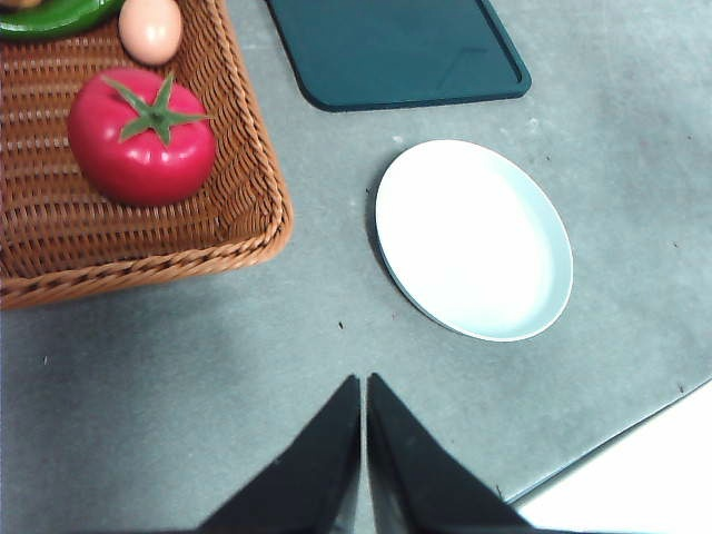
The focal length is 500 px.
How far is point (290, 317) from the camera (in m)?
0.354
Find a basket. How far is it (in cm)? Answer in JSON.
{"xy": [249, 211], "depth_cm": 32.8}
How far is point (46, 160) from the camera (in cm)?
32.8
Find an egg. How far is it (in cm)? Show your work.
Location: (150, 29)
Opposite edges: (119, 33), (181, 33)
Size in the image = 181 − 119 = 62 px
Real size ≈ 4.2 cm
Depth = focal length × real size / size in the image = 500 × 4.2 / 62 = 33.9 cm
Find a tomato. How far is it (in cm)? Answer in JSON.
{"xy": [140, 136], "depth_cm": 28.4}
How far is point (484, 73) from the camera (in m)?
0.536
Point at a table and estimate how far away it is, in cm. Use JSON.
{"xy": [221, 367], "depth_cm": 32.4}
